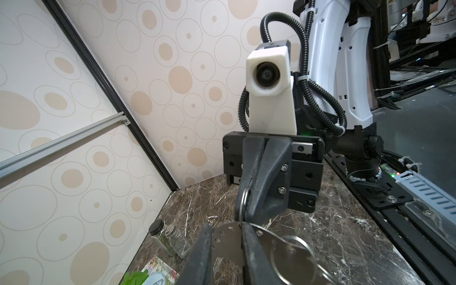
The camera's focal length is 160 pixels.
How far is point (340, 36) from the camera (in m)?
0.272
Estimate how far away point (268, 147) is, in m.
0.141
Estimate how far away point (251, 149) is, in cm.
14.3
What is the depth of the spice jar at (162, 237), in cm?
45.1
